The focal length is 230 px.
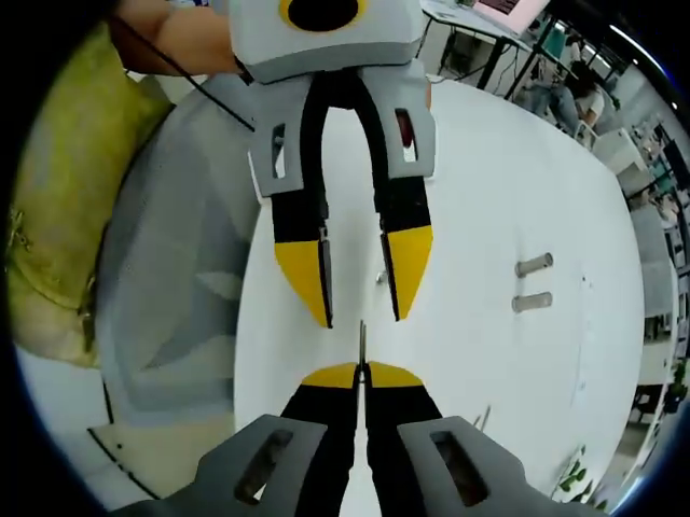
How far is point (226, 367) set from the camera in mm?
248

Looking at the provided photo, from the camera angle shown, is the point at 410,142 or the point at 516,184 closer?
the point at 410,142

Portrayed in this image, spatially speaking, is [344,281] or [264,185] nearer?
[264,185]

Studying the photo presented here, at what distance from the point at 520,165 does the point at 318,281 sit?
45.9 centimetres

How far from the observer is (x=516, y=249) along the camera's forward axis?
286mm

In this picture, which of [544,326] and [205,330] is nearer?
[205,330]

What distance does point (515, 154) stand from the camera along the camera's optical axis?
0.34 m

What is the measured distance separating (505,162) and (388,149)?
0.39 metres

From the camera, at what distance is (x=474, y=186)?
310 mm

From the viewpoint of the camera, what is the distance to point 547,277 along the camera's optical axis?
277 millimetres

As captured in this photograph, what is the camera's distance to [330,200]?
292 mm

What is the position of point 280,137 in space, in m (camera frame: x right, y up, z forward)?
(-0.035, 0.058, 0.091)

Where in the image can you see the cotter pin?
(362,341)

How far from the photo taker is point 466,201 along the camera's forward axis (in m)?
0.30

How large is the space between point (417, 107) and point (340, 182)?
0.23m

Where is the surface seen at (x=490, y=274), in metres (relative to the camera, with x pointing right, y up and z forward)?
(0.183, -0.016, 0.274)

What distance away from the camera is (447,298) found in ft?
0.87

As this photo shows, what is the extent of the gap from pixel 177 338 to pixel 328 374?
217 millimetres
